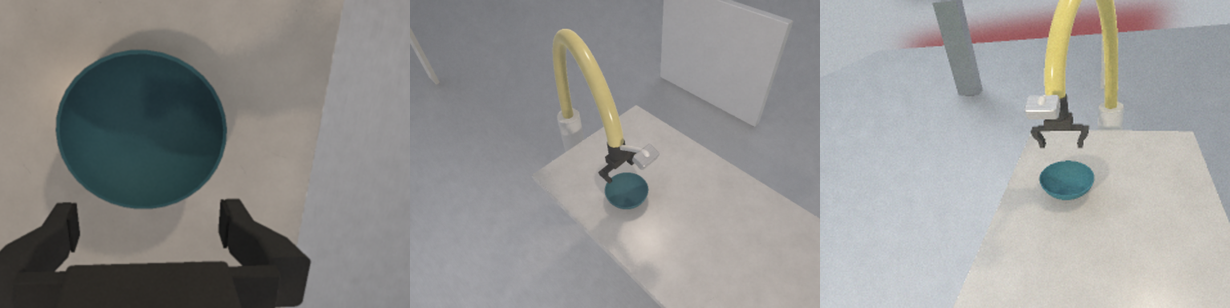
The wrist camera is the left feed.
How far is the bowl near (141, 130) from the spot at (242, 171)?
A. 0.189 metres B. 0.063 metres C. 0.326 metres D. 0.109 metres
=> D. 0.109 metres
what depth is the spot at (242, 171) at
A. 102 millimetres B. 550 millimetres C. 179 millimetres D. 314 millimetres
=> D. 314 millimetres
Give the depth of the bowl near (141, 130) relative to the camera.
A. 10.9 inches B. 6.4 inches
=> A. 10.9 inches
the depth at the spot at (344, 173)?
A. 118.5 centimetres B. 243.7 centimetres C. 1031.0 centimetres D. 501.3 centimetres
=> A. 118.5 centimetres
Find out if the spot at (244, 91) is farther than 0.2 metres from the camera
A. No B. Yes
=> B. Yes
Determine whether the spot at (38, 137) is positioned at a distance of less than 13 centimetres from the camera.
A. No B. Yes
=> A. No
